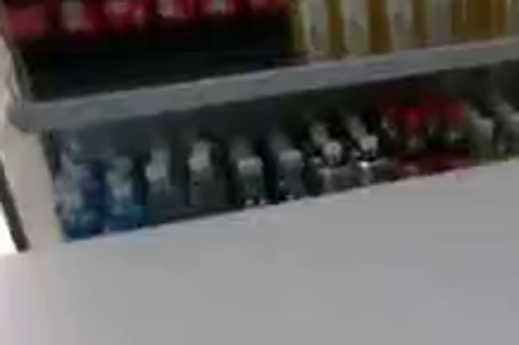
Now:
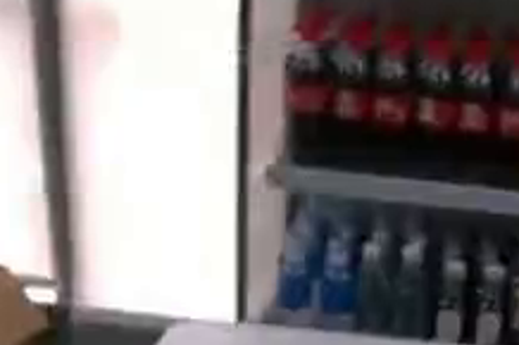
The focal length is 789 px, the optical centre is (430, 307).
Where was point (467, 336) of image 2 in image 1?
hidden
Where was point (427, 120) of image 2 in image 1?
[169, 13]
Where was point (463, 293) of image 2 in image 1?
[264, 189]
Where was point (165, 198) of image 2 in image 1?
out of view
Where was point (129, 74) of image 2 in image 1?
out of view
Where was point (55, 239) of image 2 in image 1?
out of view
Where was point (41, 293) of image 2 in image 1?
out of view
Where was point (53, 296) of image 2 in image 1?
out of view
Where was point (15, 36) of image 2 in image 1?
out of view
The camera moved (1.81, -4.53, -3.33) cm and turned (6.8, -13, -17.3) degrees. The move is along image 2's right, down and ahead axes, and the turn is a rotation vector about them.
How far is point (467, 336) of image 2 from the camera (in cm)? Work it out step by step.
Match in image 1: hidden, so can't triangulate
Estimated depth ≈ 148.6 cm
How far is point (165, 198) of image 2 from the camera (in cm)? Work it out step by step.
Match in image 1: out of view, so can't triangulate
Estimated depth ≈ 205.5 cm
